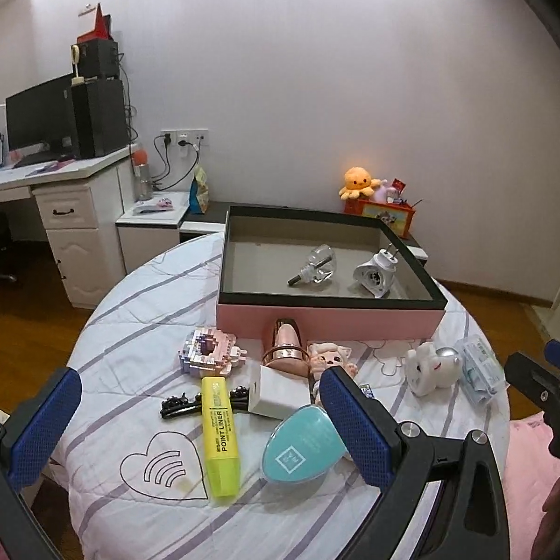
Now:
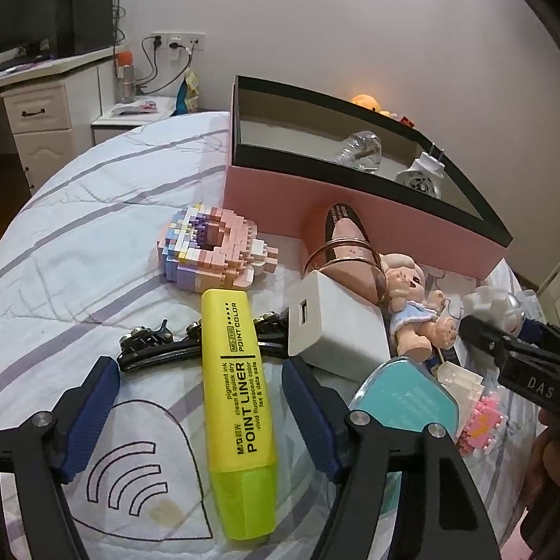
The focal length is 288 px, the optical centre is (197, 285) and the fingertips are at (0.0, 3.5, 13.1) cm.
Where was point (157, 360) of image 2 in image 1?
[180, 412]
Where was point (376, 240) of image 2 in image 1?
[318, 333]
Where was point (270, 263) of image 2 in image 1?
[241, 359]
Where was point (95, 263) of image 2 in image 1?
[144, 362]
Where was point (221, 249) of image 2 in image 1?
[213, 354]
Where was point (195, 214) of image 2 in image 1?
[199, 334]
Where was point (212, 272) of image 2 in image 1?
[208, 368]
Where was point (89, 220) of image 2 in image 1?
[137, 336]
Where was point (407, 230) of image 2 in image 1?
[344, 321]
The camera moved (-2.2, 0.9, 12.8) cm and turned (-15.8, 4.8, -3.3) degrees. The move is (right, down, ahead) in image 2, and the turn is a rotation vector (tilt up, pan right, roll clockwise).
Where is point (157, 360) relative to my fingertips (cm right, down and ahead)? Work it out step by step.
Same point in image 1: (180, 412)
Lens distortion: too large to triangulate
Depth ≈ 12.0 cm
Right of the camera = (x - centre x) * depth / focal length = (157 - 197) * 12.0 / 288 = -1.7 cm
Down from the camera = (y - centre y) * depth / focal length = (360 - 285) * 12.0 / 288 = 3.1 cm
From the fingertips = (right, down, depth) - fingertips = (-1.7, 3.1, 12.0) - (0.0, 3.5, 13.1) = (-1.7, -0.4, -1.1) cm
Between the fingers? yes
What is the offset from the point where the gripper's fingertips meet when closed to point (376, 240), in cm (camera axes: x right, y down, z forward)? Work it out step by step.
Same point in image 1: (318, 333)
Lens distortion: too large to triangulate
Depth ≈ 17.8 cm
Right of the camera ≈ 13.0 cm
Down from the camera ≈ -3.3 cm
From the fingertips = (right, down, depth) - fingertips = (13.0, -3.3, 17.8) - (0.0, 3.5, 13.1) = (13.0, -6.8, 4.7) cm
Between the fingers? no
